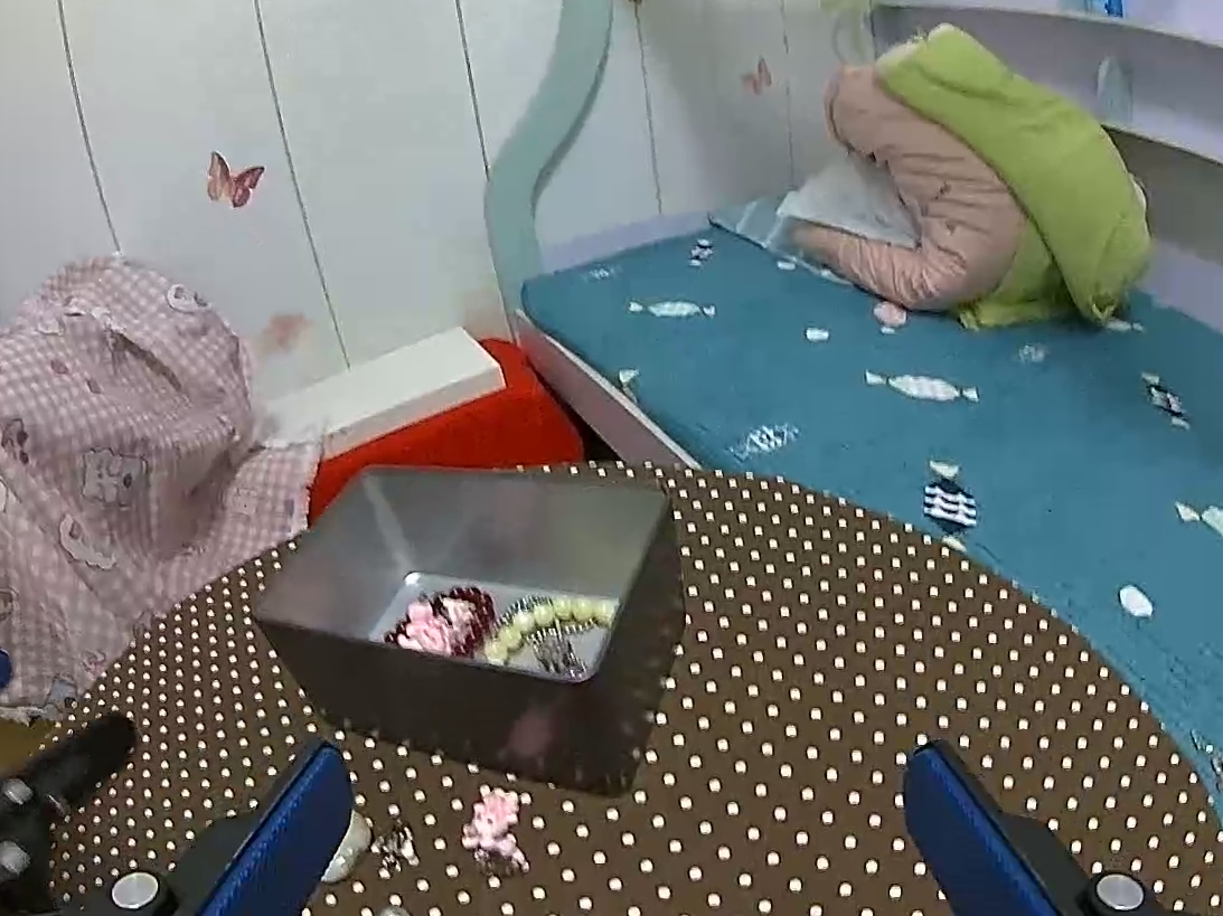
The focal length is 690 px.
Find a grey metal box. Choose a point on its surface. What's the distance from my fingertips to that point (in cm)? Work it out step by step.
Where the fingertips would meet: at (631, 745), depth ≈ 12.9 cm
Grey metal box: at (405, 529), depth ≈ 31.5 cm
Forward = object depth - fingertip depth = 31.5 - 12.9 = 18.6 cm
Right of the fingertips ≈ -10.5 cm
Down from the fingertips ≈ -4.8 cm
Distance = √(forward² + right² + down²) = √(18.6² + (-10.5)² + (-4.8)²) = 21.9 cm
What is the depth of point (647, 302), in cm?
128.7
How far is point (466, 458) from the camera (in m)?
1.28
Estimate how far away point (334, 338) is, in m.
1.36
